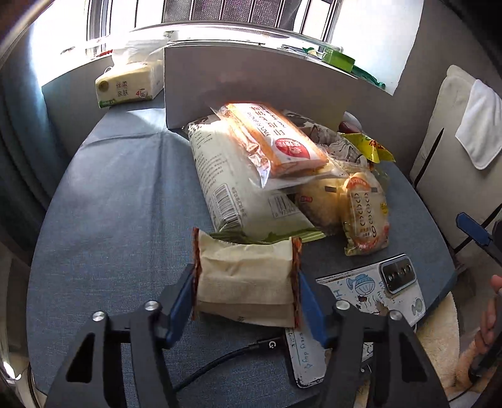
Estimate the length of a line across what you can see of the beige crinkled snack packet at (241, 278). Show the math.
True span ≈ 5.5 cm
Edge pixels: (196, 274), (293, 283)
Span in pixels = √((293 − 196)² + (283 − 274)²) = 97 px
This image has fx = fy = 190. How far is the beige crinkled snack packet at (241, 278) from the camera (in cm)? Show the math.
Depth = focal length × true span ÷ span in pixels = 190 × 5.5 ÷ 97 = 10.8 cm
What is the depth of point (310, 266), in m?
0.140
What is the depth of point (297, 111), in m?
0.254
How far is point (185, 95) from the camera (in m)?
0.201
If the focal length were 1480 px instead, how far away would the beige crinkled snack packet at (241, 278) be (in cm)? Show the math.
Depth = focal length × true span ÷ span in pixels = 1480 × 5.5 ÷ 97 = 83.9 cm
